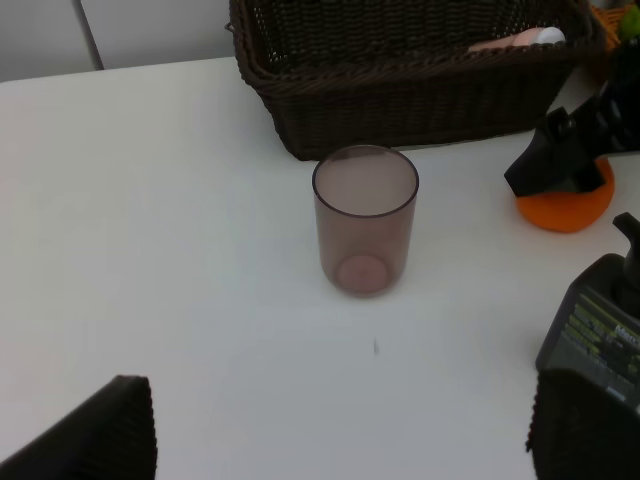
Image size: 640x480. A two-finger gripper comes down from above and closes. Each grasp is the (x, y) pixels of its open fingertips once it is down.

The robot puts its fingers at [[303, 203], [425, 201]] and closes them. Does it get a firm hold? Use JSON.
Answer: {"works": true}

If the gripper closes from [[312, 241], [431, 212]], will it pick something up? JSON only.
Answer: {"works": true}

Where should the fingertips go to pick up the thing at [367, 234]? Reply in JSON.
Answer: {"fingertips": [[298, 207], [430, 211]]}

